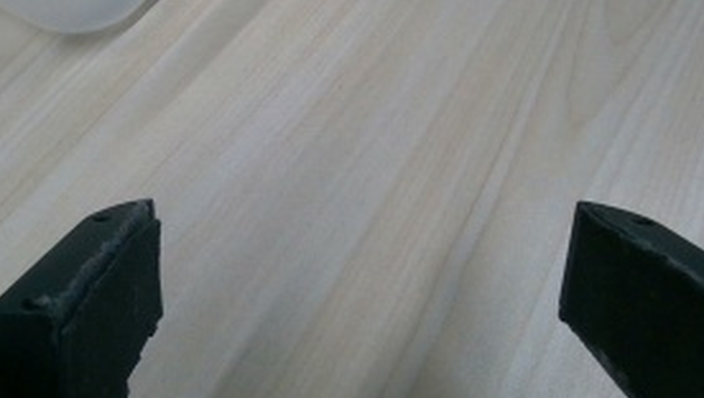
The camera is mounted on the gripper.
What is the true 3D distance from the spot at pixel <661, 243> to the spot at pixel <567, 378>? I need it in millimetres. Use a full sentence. The spot at pixel <567, 378> lies at a distance from the spot at pixel <661, 243> of about 63 millimeters.
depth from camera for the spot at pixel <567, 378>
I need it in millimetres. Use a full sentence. In this image, the depth of the spot at pixel <567, 378> is roughly 133 millimeters.
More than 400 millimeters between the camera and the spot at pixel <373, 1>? no
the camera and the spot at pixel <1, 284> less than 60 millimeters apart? no
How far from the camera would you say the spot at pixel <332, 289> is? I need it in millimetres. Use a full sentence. The camera sees the spot at pixel <332, 289> at a depth of 139 millimeters.
